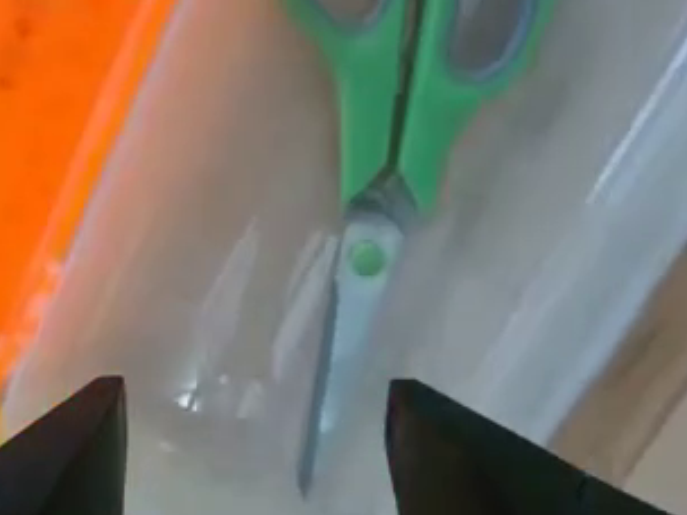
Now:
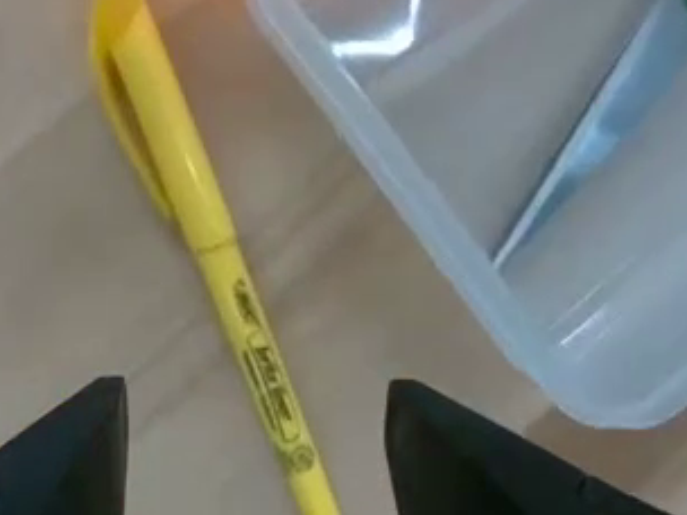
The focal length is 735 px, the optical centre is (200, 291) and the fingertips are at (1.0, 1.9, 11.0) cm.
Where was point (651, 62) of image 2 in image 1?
[354, 326]
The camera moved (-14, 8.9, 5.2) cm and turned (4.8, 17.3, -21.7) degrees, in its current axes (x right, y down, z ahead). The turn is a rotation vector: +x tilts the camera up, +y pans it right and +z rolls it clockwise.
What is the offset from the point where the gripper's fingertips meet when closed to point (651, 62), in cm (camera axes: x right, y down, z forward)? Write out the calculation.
In image 1: (354, 326)
Lens distortion: small
Corrected for the turn = (354, 326) rotated by (-4.8, -17.3, 21.7) degrees = (100, 399)
Parallax in x = 100 − 651 = -551 px
Pixels from centre = 100 − 200 = -100 px
Depth = (focal length × move right − pixels from centre × move ahead) / parallax = (735 × (-14) − (-100) × 5.2) / (-551) = (-10290 − (-520)) / (-551) = -9770 / (-551) = 17.7 cm
Right of the camera ≈ 11.0 cm
Down from the camera ≈ -5.6 cm
Offset = (right, down, depth) − fingertips = (11.0, -5.6, 17.7) − (1.0, 1.9, 11.0) = (10.0, -7.5, 6.7) cm
Would closing now pinch that exact spot? no
